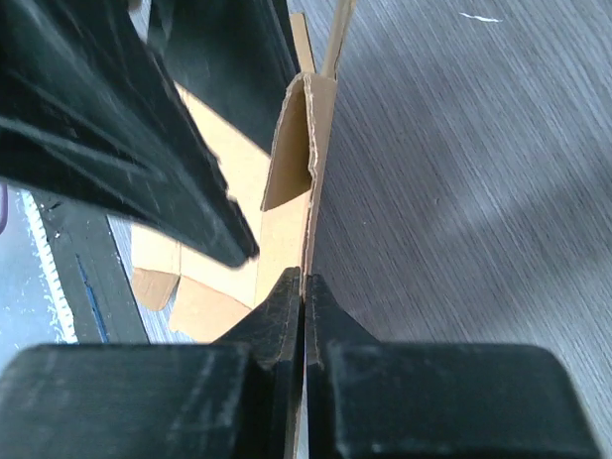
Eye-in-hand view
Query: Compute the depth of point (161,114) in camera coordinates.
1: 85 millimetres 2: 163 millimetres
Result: 1
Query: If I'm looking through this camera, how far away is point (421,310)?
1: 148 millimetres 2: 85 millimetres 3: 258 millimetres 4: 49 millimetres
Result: 3
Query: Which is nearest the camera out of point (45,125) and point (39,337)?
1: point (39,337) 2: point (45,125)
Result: 2
